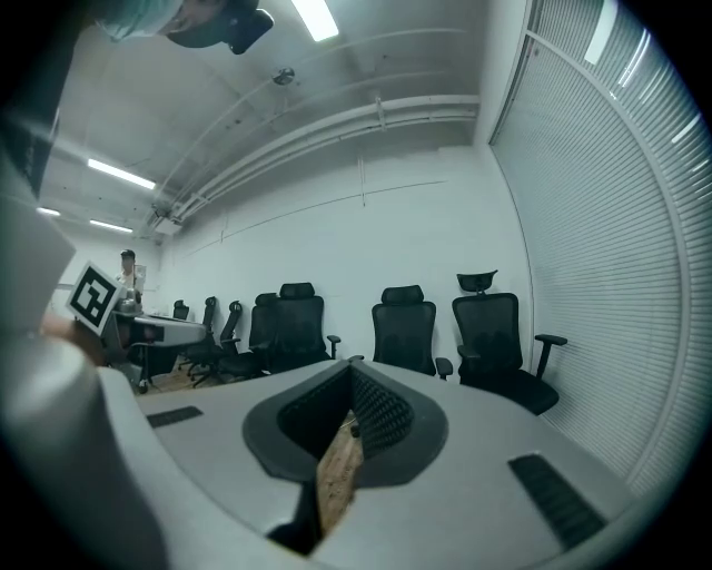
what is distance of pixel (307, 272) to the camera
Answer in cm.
178.1

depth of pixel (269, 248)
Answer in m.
1.975

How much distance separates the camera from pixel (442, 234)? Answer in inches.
55.8

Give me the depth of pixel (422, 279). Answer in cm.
144.4

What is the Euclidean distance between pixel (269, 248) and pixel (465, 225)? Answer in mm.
2194

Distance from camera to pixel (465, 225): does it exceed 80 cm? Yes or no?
yes

